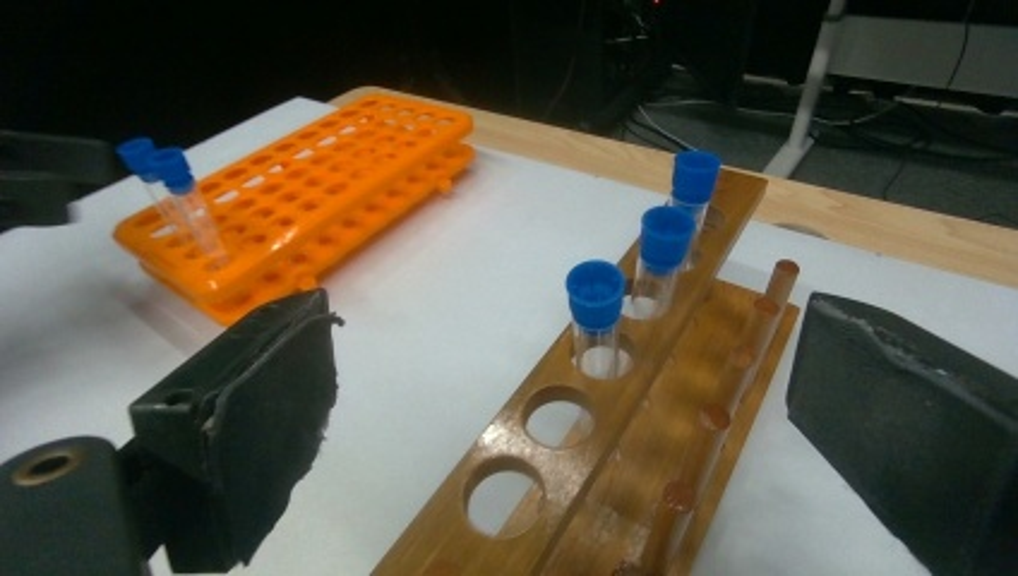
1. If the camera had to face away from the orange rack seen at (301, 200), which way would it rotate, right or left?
right
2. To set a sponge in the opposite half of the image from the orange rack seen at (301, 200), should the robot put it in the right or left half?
right
